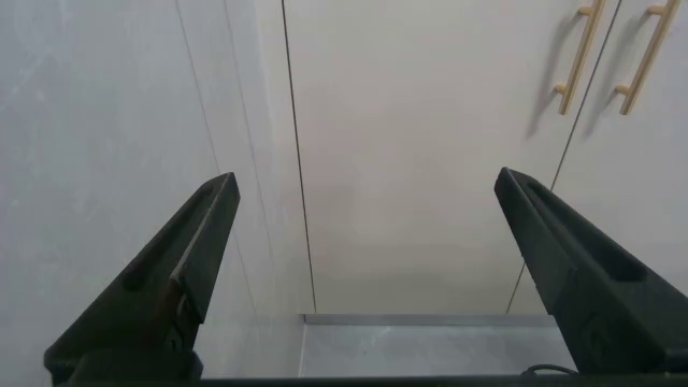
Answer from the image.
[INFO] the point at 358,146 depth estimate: 0.577 m.
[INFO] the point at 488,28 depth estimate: 0.470 m.
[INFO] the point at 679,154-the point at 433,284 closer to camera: The point at 679,154.
